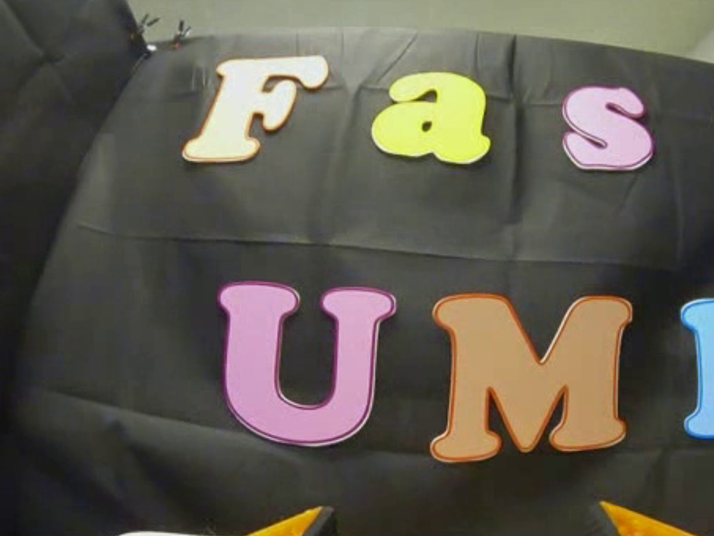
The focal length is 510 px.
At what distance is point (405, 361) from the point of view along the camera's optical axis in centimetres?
72.0

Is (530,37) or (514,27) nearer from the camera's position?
(530,37)

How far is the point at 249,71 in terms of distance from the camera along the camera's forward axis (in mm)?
986

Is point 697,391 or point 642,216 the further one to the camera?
point 642,216

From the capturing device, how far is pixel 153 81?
1.01m

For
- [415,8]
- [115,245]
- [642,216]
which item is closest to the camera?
[642,216]

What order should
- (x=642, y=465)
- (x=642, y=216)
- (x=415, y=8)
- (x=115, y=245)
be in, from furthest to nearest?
(x=415, y=8) → (x=115, y=245) → (x=642, y=216) → (x=642, y=465)

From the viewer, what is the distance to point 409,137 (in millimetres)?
868

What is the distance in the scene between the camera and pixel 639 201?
2.454 ft

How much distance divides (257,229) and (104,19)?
2.042ft

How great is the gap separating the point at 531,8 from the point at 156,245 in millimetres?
2038

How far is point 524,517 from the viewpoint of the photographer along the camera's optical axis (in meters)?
0.64

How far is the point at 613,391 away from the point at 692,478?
22.4 centimetres

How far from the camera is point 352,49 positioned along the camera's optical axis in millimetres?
988

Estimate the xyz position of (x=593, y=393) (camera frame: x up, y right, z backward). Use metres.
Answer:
(-0.219, 0.350, -0.669)

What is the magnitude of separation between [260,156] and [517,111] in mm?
491

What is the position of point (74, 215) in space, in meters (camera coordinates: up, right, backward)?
(0.115, -0.568, -0.873)

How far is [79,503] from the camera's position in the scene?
71.0 centimetres

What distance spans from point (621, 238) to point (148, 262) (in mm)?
813

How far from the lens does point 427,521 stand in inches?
25.88

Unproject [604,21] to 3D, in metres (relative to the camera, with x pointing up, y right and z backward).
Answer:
(1.352, 1.096, -1.875)

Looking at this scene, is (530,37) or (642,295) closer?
(642,295)

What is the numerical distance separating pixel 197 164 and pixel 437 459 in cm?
71.4
